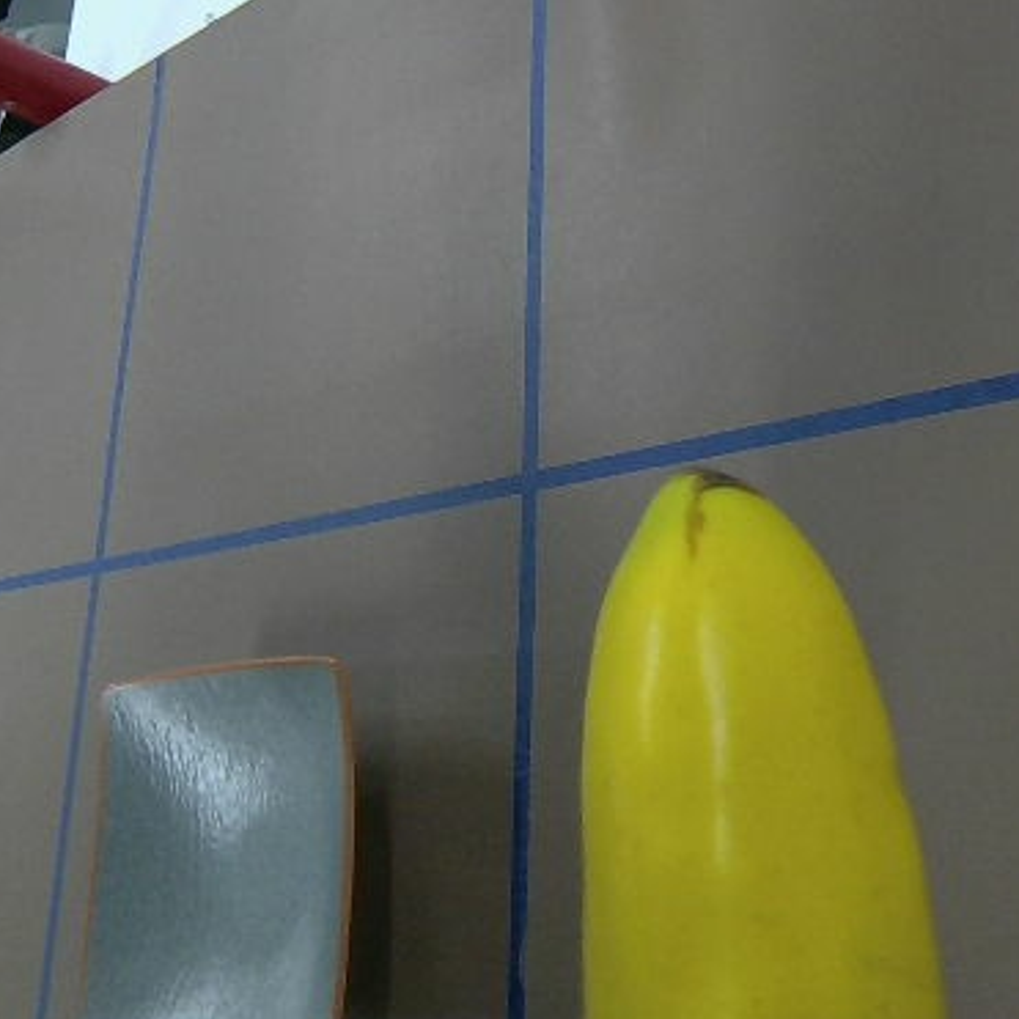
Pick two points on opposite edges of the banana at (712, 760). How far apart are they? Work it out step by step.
True size ≈ 4.1 cm
Endpoints: (583, 760), (896, 760)
Size in the image = 896 - 583 = 313 px
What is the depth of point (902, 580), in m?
0.49
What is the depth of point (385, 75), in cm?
79.0
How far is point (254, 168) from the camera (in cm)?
86.4
